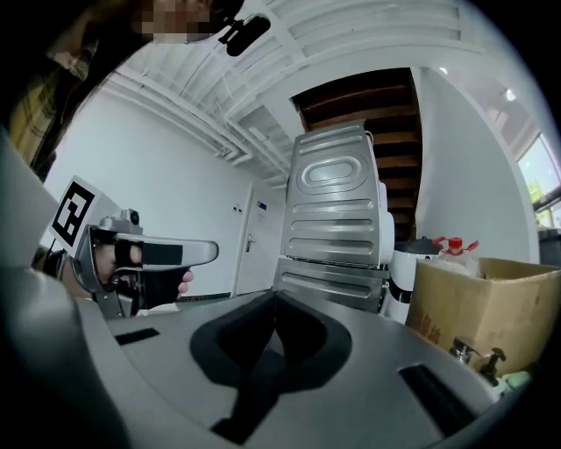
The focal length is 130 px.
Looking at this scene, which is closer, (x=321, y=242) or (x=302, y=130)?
(x=321, y=242)

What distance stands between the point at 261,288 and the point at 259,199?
70.30 inches

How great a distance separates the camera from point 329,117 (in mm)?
1189

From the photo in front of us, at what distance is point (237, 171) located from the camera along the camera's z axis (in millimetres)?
2142

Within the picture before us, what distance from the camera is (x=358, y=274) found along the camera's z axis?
463 mm

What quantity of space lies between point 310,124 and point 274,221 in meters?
1.977

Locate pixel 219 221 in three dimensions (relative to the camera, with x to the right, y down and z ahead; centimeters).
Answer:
(-88.5, -6.7, 188.1)

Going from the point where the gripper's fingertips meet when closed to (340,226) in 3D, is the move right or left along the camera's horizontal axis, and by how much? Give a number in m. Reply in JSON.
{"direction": "right", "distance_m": 0.281}

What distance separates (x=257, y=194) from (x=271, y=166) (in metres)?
0.613

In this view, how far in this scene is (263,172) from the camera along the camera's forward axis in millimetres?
2626

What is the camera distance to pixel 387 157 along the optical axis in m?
1.173

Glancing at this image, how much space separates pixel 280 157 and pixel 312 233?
163.0 centimetres

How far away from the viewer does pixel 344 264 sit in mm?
506

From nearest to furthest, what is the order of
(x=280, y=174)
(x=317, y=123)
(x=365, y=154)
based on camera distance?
(x=365, y=154), (x=317, y=123), (x=280, y=174)

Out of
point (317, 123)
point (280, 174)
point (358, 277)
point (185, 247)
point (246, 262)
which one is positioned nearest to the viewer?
point (185, 247)

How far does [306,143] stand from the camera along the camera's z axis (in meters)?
0.764

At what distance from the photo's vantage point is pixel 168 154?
50.08 inches

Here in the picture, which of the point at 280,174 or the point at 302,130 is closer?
the point at 302,130

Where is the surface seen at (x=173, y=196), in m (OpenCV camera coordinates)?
(-1.300, -0.361, 1.372)

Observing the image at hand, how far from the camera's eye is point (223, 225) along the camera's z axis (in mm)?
1926

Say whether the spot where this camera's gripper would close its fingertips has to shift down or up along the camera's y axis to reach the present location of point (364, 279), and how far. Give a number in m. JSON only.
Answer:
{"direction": "down", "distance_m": 0.157}

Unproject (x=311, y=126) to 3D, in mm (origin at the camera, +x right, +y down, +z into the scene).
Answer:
(388, -1166, 1314)

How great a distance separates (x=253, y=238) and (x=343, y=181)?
2.033 meters

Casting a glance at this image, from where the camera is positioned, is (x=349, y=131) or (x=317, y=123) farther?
(x=317, y=123)

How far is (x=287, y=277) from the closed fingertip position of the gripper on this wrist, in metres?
0.571

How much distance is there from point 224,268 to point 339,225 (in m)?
1.877

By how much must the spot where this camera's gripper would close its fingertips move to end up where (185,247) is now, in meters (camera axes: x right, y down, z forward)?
(-0.089, -0.030, 0.013)
